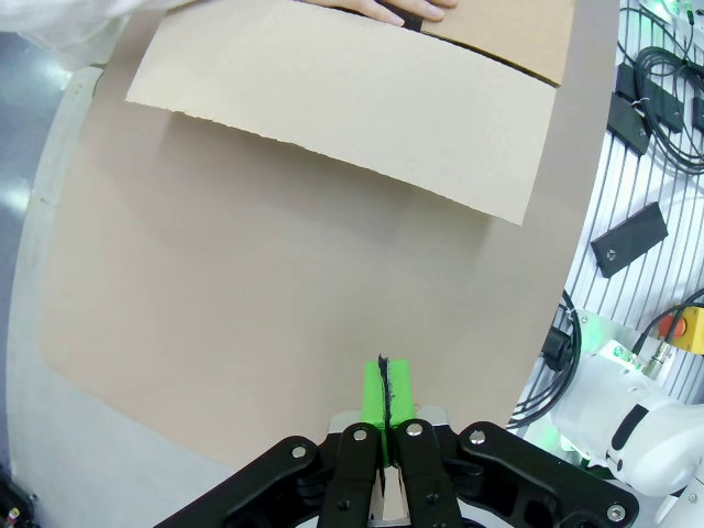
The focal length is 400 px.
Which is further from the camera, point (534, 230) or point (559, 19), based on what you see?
point (534, 230)

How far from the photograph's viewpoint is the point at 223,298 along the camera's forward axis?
40.1 centimetres

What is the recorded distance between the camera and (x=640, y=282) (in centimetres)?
51.2

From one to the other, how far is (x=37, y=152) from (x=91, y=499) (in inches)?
64.18

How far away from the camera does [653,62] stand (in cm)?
47.7

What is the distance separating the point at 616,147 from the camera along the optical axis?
503mm

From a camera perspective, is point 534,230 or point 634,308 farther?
point 634,308

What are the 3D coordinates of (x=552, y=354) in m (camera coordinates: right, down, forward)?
(0.287, 0.123, 0.500)

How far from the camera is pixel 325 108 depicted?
0.281 metres

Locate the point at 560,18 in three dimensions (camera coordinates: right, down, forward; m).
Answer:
(0.186, -0.218, 0.265)

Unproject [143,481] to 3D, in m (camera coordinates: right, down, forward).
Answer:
(-0.850, 0.889, 1.332)

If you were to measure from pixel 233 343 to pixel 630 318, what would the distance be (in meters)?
0.578

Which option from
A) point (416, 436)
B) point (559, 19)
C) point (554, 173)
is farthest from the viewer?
point (554, 173)

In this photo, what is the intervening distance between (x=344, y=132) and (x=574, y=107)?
27.9 cm

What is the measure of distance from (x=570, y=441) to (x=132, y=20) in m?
0.843

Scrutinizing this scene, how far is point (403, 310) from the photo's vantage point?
39.2cm

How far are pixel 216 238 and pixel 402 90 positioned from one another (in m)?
0.238

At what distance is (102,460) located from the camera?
4.439ft

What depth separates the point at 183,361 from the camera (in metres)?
0.409

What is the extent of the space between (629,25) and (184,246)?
0.799m

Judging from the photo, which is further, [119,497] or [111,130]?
[119,497]

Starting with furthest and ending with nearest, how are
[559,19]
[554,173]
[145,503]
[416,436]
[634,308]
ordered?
1. [145,503]
2. [634,308]
3. [554,173]
4. [559,19]
5. [416,436]

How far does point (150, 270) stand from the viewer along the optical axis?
404 mm
